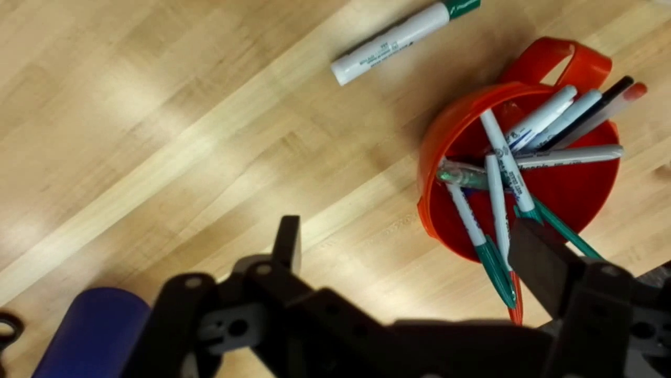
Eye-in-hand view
Question: Tell which is farther away: point (404, 255) or the slim black pen seen at (603, 100). Format: JSON
Answer: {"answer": "point (404, 255)"}

Question: For this image, is the camera closer to point (645, 159) or not, when compared with point (167, 136)? Format: JSON
Answer: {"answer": false}

Question: In this picture, how far from the camera is point (274, 37)? In meters, please. Format: JSON
Answer: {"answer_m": 0.288}

Question: Check whether point (605, 147) lies at a greater depth than point (12, 313). Format: JSON
Answer: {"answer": false}

Question: Distance of point (103, 20) from the lens? In meters, please. Format: JSON
Answer: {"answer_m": 0.272}

Question: How far is it from point (404, 255) over to point (605, 147)? In meters, please. Format: JSON
Answer: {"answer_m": 0.198}

Question: Determine the distance from point (167, 136) to the slim black pen seen at (603, 100). In meters, please. Format: JSON
Answer: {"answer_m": 0.319}

